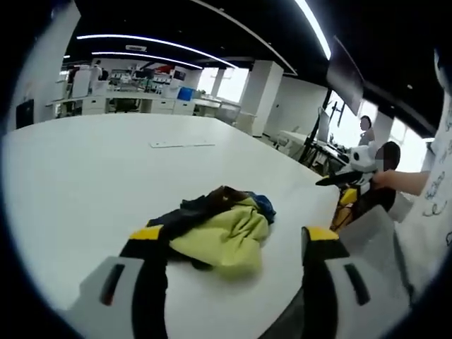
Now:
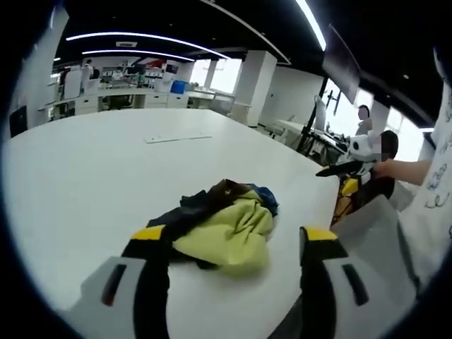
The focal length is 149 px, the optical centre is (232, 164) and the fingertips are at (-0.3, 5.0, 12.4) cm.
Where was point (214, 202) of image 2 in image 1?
[212, 206]
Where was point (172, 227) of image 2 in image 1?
[171, 226]
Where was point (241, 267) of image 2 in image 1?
[235, 269]
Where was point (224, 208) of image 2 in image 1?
[220, 213]
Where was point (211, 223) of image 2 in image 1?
[208, 226]
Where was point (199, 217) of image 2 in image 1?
[197, 219]
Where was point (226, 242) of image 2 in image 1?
[221, 245]
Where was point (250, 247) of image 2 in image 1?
[244, 251]
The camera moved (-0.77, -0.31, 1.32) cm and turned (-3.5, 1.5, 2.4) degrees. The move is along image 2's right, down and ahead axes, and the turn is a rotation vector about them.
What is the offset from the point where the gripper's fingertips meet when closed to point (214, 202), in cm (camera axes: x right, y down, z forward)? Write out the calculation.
In image 1: (212, 206)
Lens distortion: small
Corrected for the turn = (212, 206) rotated by (3.5, -1.5, -2.4) degrees = (210, 197)
Disparity in y = 197 − 202 = -5 px, too small to triangulate
Estimated depth ≈ 21.3 cm
Right of the camera ≈ -2.7 cm
Down from the camera ≈ 5.6 cm
From the fingertips = (right, down, depth) − fingertips = (-2.7, 5.6, 21.3) − (-0.3, 5.0, 12.4) = (-2.4, 0.6, 8.9) cm
Between the fingers? no
